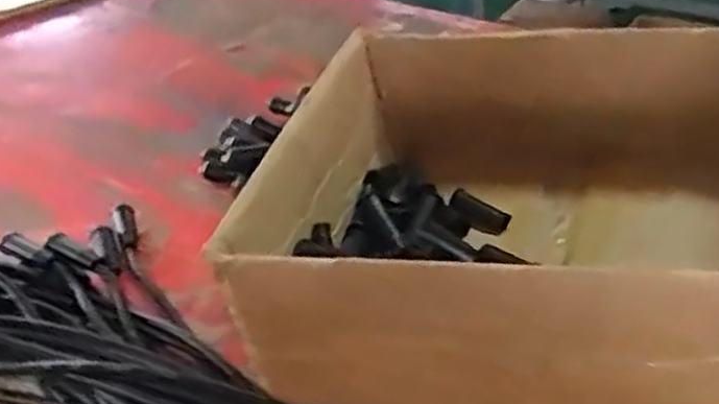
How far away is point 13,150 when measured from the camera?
1.150 m

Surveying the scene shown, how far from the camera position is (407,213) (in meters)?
0.755

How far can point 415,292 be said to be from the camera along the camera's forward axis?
51.8cm

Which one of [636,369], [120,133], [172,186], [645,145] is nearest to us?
[636,369]

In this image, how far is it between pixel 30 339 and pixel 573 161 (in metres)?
0.520

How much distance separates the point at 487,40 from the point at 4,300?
491 millimetres

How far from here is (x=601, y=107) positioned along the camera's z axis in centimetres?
77.6

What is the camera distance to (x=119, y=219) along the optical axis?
92.3 cm

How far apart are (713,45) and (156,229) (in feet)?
1.948

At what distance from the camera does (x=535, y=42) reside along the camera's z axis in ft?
2.512

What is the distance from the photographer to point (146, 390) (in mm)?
673

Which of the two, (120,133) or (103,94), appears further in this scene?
(103,94)

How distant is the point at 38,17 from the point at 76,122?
1.487ft

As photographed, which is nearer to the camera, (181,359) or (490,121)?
(181,359)

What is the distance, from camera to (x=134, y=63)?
4.676 ft

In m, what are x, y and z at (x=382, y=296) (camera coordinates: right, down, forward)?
(0.017, 0.062, 0.531)

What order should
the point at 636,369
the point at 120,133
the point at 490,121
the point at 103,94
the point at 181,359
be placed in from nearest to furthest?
the point at 636,369, the point at 181,359, the point at 490,121, the point at 120,133, the point at 103,94

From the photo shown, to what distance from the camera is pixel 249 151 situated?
995 millimetres

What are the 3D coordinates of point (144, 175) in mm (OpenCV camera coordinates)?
(-246, -30, 1051)

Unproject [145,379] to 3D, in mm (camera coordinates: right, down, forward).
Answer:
(-160, 139, 680)

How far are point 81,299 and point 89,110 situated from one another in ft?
1.773

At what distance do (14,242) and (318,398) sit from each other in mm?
409
